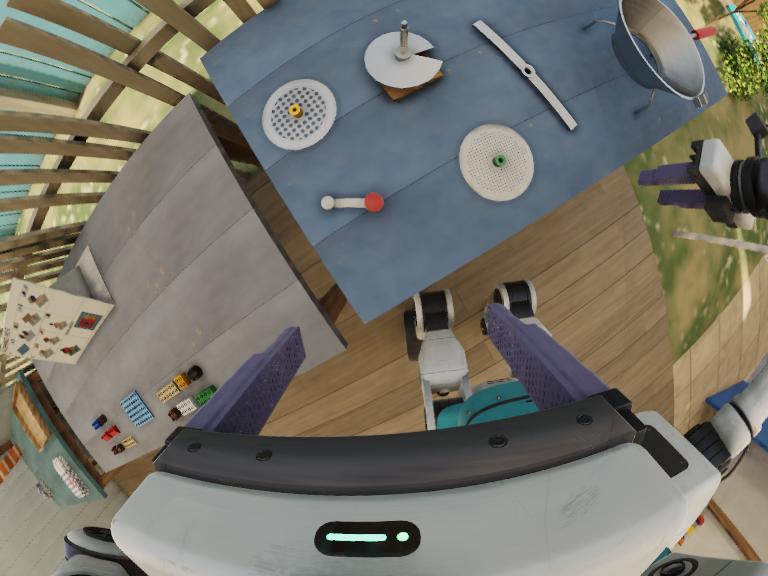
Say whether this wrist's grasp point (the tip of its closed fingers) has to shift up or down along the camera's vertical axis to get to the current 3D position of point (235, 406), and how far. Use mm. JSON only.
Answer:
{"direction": "down", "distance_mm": 20}

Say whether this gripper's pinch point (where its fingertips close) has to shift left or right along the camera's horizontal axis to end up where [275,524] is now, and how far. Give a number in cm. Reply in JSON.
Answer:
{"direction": "left", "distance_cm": 2.8}

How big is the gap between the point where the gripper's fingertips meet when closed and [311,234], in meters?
0.310

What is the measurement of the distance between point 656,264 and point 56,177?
235.5cm

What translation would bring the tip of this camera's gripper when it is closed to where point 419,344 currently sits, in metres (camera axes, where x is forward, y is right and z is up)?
(0.932, 0.127, -0.182)

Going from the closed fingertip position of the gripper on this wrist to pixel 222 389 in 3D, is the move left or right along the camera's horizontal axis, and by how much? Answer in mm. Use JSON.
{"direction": "left", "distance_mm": 82}

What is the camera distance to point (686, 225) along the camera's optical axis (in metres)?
1.149

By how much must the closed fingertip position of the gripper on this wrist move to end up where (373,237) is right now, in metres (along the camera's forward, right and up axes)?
(0.259, -0.023, 0.107)

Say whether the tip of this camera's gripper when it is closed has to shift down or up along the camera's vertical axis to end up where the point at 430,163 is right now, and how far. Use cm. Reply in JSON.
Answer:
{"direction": "up", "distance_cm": 21.9}

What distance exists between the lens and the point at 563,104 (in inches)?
15.61

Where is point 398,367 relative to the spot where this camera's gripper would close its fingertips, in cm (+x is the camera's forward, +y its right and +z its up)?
(118.3, 6.0, -33.7)

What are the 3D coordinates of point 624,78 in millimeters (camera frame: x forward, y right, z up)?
(367, 469, 408)

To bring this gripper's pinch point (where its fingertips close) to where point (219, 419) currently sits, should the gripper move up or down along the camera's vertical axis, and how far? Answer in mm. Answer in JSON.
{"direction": "down", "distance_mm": 21}

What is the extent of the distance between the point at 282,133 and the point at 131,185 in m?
0.429

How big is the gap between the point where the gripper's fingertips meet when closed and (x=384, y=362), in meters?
1.220

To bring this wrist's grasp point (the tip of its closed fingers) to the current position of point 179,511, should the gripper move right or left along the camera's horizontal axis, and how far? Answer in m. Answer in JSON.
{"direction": "left", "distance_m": 0.052}

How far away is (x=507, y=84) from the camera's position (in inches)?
15.62

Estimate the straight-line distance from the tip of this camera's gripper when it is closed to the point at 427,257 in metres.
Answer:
0.281

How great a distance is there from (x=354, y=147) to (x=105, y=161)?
6.201ft

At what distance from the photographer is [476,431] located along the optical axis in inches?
2.69
